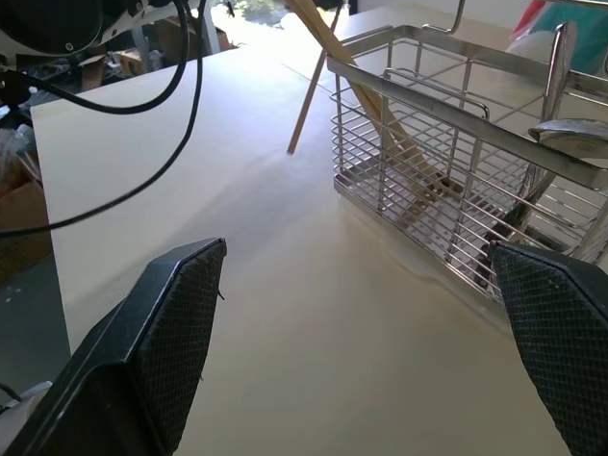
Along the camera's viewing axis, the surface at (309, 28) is 27.5 cm out.
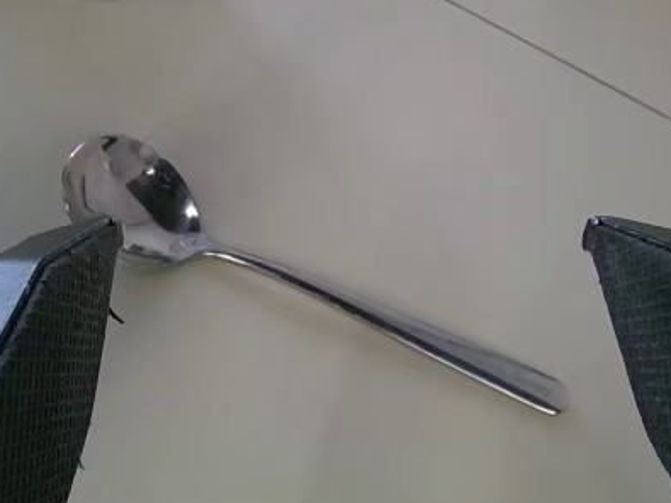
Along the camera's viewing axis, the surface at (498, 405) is 22.1 cm out.
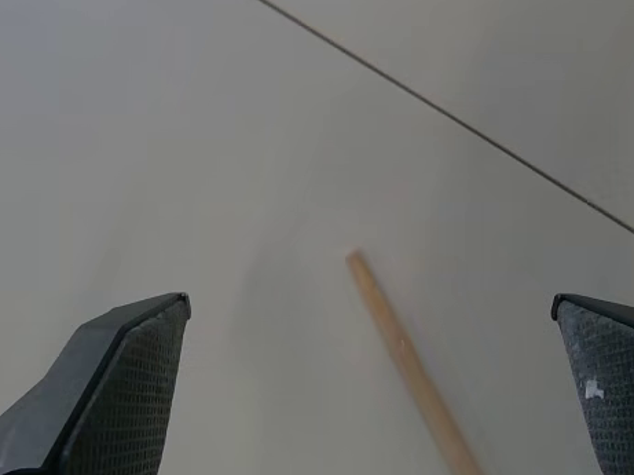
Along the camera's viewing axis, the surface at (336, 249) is 15.0 cm out.
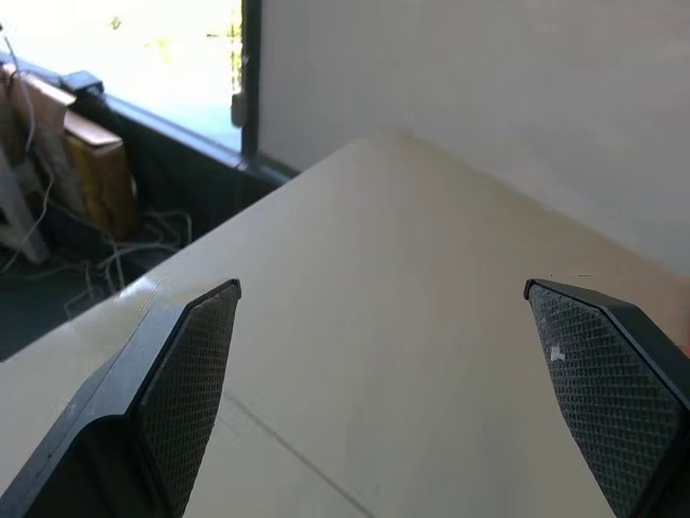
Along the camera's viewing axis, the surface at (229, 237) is 38.8 cm out.
